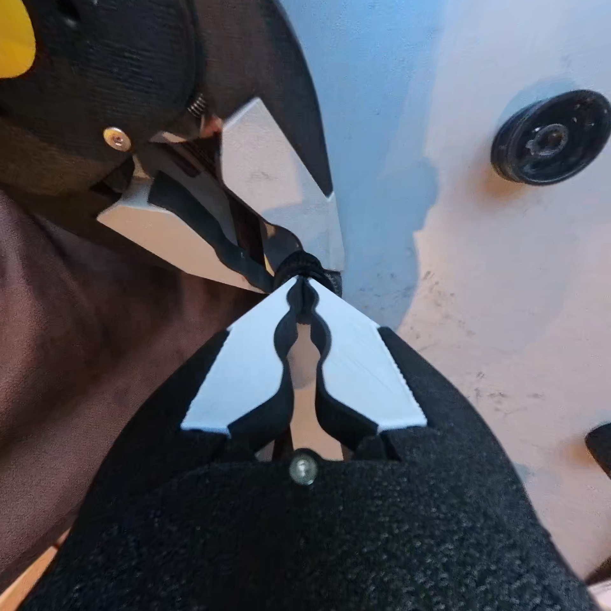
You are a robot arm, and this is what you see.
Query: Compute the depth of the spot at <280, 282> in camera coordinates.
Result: 5.8in
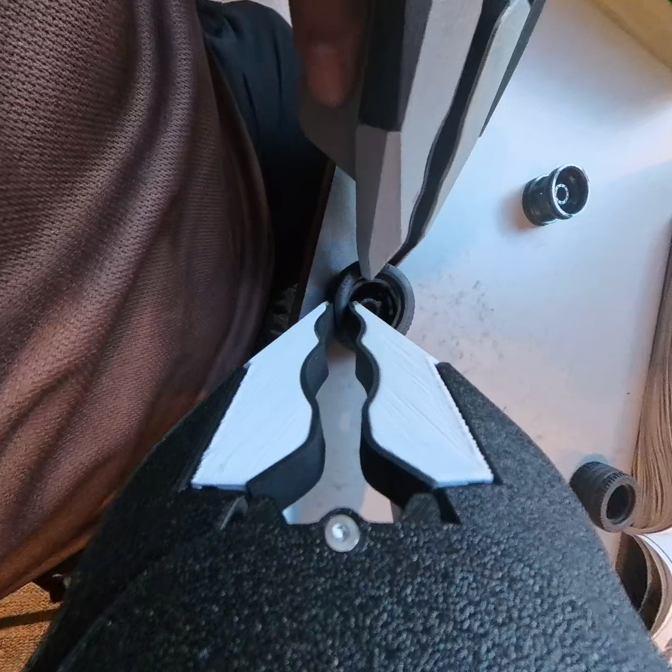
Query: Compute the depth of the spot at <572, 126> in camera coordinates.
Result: 7.8in
